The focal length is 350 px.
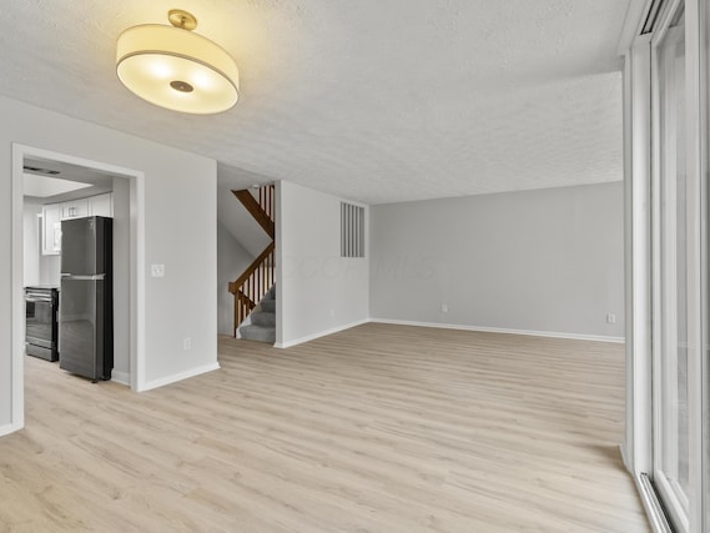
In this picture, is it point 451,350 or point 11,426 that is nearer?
point 11,426

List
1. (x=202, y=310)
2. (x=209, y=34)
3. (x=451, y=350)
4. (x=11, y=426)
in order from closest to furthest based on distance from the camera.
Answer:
(x=209, y=34) → (x=11, y=426) → (x=202, y=310) → (x=451, y=350)

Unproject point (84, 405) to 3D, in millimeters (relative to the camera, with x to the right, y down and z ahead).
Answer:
(-2284, 1171, 2943)

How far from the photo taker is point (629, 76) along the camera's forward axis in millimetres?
1890

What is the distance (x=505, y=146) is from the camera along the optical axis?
3.63 metres

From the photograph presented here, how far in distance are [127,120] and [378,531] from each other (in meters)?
3.36

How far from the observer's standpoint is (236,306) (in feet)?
19.4

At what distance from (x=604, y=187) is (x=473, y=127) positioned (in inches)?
143

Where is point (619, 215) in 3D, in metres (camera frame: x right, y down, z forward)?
(4.04, -0.78, 5.30)

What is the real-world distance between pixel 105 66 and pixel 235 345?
12.9 feet

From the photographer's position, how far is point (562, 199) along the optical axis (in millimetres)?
5675

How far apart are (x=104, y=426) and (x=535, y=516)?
112 inches

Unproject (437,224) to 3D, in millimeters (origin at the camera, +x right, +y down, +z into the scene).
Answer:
(1586, -811, 6668)

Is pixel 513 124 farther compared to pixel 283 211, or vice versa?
pixel 283 211

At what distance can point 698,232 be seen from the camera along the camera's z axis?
1144mm

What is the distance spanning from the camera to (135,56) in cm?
157

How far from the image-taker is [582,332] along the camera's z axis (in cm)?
558

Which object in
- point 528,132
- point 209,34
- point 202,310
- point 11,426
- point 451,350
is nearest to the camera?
point 209,34

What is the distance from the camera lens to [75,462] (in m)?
2.08

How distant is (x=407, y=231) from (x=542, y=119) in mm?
4114

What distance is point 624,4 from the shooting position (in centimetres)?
163

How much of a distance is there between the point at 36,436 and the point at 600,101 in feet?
15.5

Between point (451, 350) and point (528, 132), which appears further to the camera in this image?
point (451, 350)
